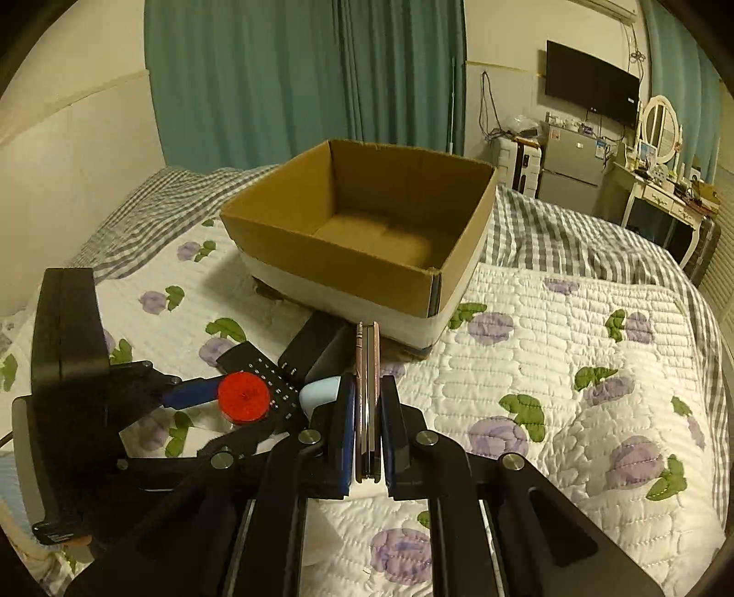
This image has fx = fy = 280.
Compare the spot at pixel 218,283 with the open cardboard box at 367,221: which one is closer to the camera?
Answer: The spot at pixel 218,283
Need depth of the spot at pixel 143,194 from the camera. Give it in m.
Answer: Approx. 0.655 m
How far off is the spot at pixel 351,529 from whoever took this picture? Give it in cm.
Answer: Approx. 14.7 cm
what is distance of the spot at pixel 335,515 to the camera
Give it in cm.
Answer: Approx. 15.5 cm
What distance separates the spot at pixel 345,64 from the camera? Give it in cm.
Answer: Approx. 155.6 cm
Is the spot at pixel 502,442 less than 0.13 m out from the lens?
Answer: No
